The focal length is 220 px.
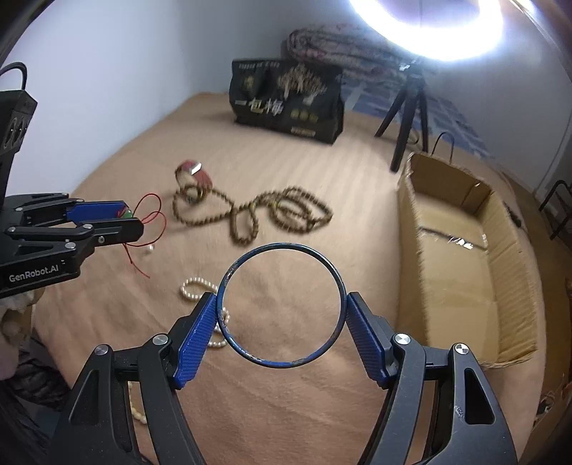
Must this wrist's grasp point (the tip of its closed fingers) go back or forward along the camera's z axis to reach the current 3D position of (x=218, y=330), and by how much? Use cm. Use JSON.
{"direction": "forward", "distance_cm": 4.7}

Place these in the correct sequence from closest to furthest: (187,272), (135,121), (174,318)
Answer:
1. (174,318)
2. (187,272)
3. (135,121)

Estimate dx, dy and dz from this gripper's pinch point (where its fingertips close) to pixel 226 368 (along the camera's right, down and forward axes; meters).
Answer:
(-0.047, 0.073, 0.028)

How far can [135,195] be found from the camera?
296 millimetres

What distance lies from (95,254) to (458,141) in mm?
932

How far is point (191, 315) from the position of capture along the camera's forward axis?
0.299 feet

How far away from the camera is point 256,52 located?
70.3 centimetres

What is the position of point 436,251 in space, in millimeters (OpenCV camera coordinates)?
(185, 16, 214)

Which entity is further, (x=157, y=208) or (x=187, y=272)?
(x=157, y=208)

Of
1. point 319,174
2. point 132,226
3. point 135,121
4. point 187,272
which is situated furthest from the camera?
point 135,121

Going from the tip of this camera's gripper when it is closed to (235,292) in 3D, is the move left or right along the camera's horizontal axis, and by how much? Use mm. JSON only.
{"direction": "left", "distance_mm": 44}

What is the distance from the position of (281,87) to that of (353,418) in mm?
480

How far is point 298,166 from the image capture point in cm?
32.3

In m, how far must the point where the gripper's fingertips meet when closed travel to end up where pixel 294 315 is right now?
0.066

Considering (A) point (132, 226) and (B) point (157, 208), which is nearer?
(A) point (132, 226)

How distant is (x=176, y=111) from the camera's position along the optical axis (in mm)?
522

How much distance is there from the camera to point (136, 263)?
0.221 meters

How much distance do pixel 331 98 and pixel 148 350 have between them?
0.394 meters

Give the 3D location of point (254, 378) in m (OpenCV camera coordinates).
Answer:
(-0.022, 0.115, 0.153)

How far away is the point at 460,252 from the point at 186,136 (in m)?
0.529

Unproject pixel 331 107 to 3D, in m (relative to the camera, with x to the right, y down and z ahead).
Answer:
(0.084, -0.220, 0.319)

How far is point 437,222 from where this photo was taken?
0.793 feet

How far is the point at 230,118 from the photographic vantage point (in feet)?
1.486

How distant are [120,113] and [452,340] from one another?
74.1 cm

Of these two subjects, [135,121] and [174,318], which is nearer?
[174,318]

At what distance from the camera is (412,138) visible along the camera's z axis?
1.346 feet

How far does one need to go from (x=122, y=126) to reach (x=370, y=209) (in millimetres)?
593
